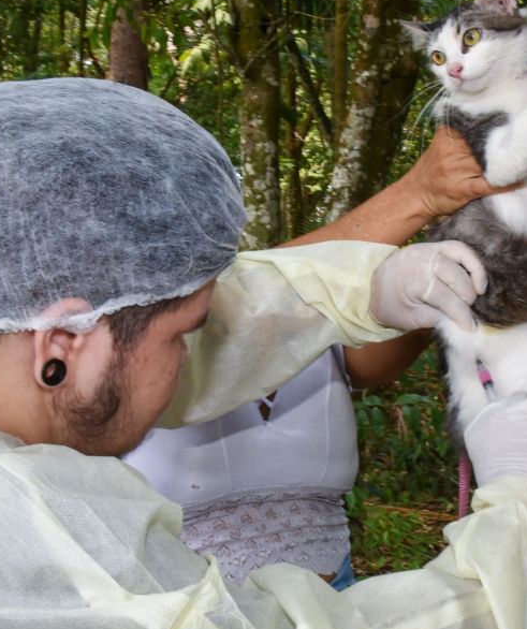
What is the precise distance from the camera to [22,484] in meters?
1.26

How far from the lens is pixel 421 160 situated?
2.54 meters

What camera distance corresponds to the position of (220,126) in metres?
6.38

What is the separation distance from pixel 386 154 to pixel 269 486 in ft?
8.24

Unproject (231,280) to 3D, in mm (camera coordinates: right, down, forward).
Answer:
(-74, -78, 2285)

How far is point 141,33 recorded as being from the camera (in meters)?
5.62

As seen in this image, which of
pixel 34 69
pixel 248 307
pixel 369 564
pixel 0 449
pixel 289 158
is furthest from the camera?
pixel 34 69

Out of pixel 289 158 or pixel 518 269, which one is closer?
pixel 518 269

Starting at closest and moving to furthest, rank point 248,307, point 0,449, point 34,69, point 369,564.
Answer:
1. point 0,449
2. point 248,307
3. point 369,564
4. point 34,69

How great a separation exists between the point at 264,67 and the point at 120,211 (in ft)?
11.6

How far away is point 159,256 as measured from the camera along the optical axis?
1477 mm

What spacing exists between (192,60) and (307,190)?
2.26 metres

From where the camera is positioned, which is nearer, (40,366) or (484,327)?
(40,366)

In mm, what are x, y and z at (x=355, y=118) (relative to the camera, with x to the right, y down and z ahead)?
(414, -879, 4439)

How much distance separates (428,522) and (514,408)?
10.6 ft

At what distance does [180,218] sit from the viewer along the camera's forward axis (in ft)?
4.96

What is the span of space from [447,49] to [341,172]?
5.46 ft

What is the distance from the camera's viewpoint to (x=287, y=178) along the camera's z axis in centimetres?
930

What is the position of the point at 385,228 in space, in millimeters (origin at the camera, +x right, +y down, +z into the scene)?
(302, -213, 2440)

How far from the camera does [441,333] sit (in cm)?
252

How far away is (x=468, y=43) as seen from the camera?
9.15 ft

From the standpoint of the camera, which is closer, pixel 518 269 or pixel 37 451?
pixel 37 451

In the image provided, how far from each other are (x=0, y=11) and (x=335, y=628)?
9.47 meters
